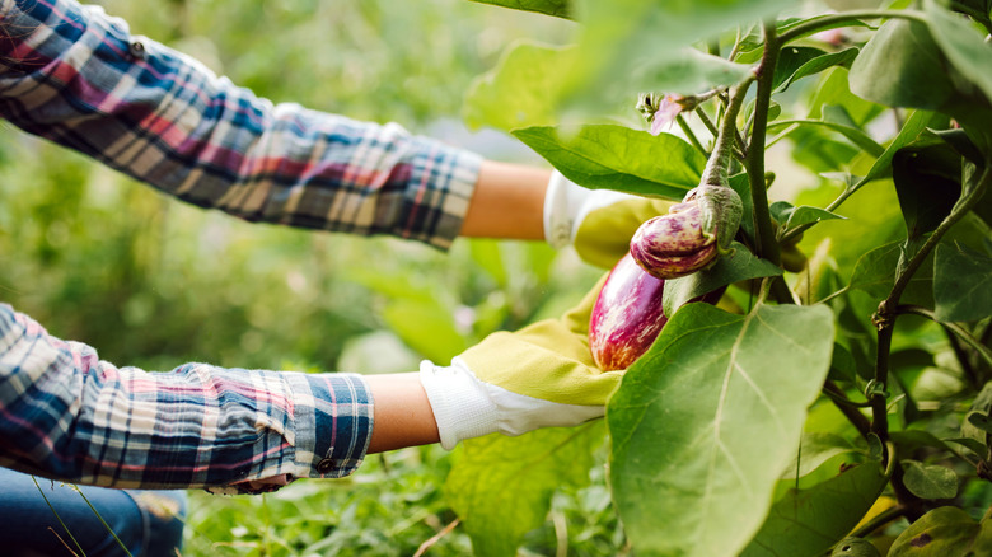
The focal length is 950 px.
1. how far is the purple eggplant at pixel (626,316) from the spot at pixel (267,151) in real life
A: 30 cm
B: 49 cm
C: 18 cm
B
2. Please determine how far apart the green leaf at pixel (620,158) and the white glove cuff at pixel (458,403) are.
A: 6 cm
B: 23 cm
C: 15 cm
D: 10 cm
B
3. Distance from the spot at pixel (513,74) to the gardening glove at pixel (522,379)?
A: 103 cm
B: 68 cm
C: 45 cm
C
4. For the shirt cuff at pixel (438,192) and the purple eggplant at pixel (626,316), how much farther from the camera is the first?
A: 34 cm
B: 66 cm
A
